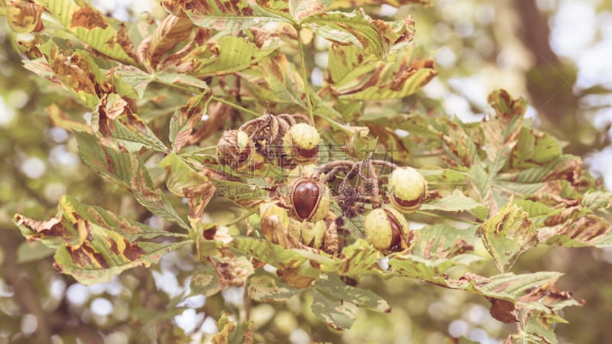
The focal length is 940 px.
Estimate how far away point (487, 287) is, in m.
0.921
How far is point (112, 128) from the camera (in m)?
0.974
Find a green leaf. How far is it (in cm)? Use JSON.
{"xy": [95, 241], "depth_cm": 92.1}
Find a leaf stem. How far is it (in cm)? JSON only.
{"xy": [304, 74], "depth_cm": 104.7}
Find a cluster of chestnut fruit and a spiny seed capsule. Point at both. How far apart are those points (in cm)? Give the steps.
Cluster of chestnut fruit: at (315, 186), depth ≈ 94.3 cm
Spiny seed capsule: at (407, 189), depth ≈ 96.6 cm
Offset in the image plane ≈ 9.5 cm
Depth offset = 96.6 - 94.3 = 2.3 cm
Straight-line distance = sqrt(offset in the image plane^2 + depth offset^2) = sqrt(9.5^2 + 2.3^2) = 9.8 cm
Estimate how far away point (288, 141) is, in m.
1.009
